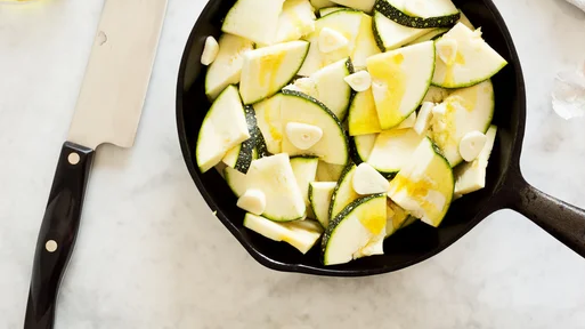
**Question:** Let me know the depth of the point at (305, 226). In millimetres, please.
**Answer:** 806

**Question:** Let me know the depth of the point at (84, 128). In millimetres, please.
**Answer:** 843

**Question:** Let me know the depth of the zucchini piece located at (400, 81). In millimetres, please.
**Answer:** 792

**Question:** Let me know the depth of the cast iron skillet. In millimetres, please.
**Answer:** 816

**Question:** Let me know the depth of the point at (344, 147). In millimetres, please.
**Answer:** 797

